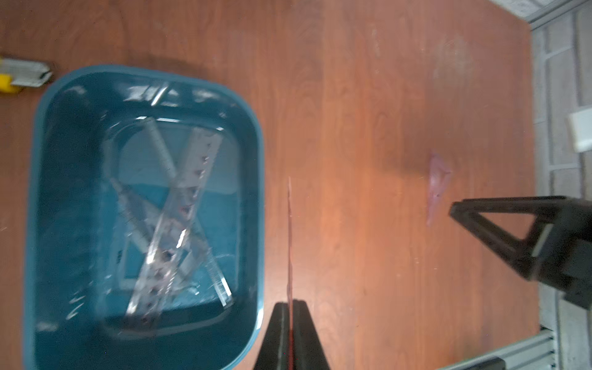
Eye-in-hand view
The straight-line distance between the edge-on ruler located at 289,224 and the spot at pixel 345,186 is 10.4 centimeters.
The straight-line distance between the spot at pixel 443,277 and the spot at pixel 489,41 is 49.3 centimeters.
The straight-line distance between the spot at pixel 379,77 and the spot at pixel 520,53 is 46.5 centimeters.
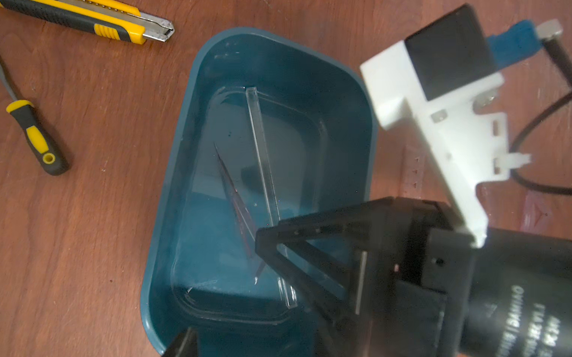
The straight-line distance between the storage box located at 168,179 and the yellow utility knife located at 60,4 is 17.5 centimeters.
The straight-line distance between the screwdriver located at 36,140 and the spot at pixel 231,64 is 17.2 centimeters.
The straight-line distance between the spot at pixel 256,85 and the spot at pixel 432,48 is 17.8 centimeters.
